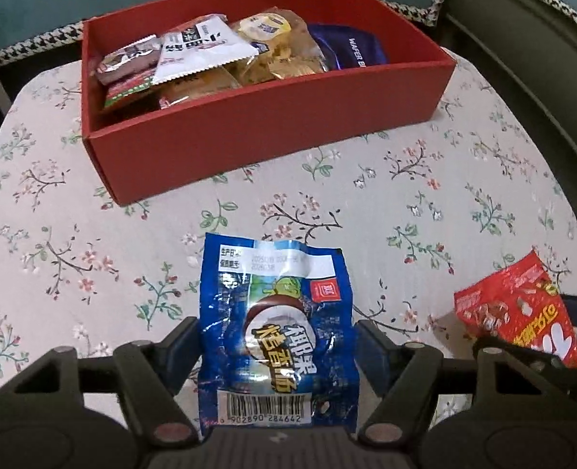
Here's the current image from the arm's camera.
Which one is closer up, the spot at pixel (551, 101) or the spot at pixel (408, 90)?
The nearer one is the spot at pixel (408, 90).
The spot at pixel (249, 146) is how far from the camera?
I'd estimate 24.5 cm.
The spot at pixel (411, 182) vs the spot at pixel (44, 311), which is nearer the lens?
The spot at pixel (44, 311) is in front.
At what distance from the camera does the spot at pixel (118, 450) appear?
It's 4.9 cm away.
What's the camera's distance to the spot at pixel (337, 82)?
22.7 cm from the camera.
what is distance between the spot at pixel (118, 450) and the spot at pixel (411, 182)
I'd say 26.7 cm.
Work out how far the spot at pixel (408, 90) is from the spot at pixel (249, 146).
approx 13.6 cm
